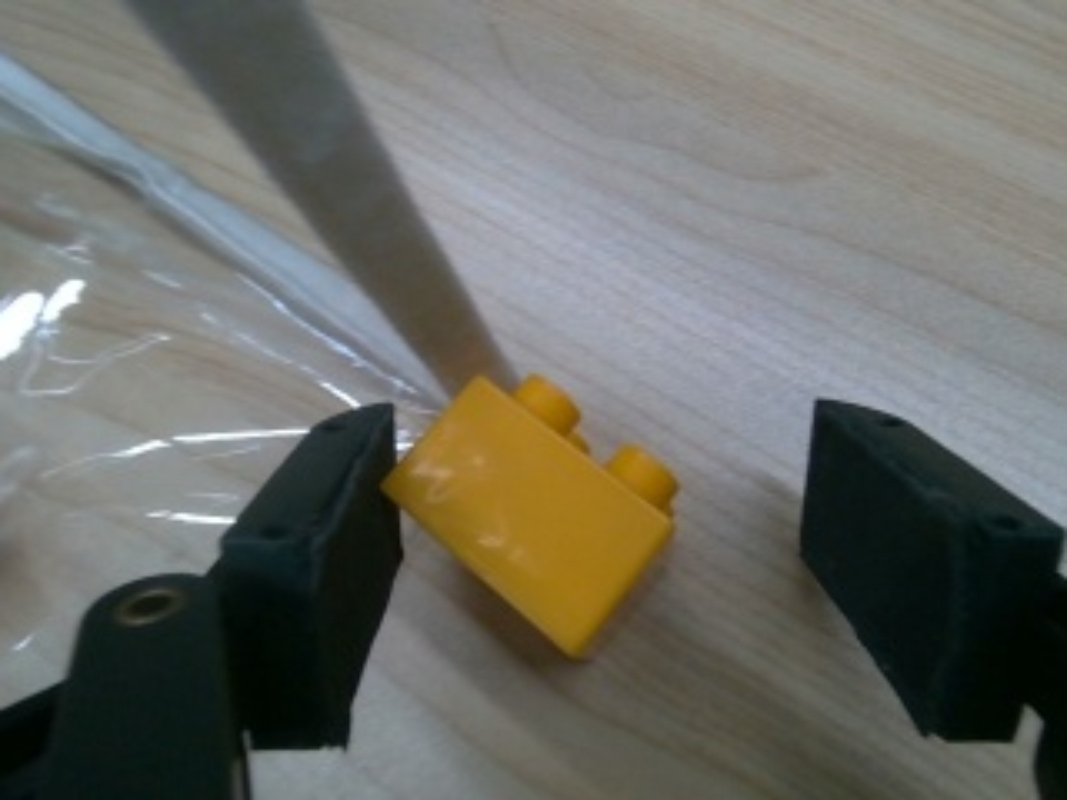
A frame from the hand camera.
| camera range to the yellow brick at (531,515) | 8.6cm. |
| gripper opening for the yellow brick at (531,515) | 1.9cm. |
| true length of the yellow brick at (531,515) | 3.0cm. |
